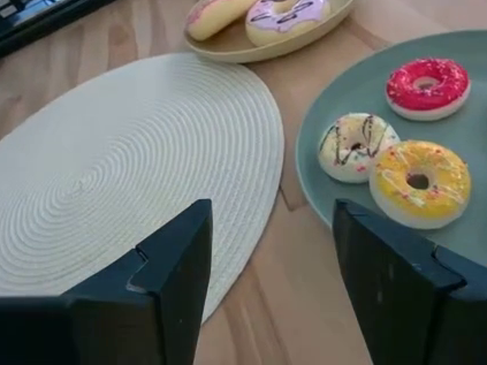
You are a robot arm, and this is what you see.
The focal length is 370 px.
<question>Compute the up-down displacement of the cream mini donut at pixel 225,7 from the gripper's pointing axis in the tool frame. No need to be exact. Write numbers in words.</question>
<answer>up by seven centimetres</answer>
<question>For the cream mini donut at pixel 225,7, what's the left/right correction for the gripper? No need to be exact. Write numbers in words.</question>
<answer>left by three centimetres</answer>
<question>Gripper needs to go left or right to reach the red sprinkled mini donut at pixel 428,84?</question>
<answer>right</answer>
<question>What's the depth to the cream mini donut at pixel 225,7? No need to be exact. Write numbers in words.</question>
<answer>thirty-five centimetres</answer>
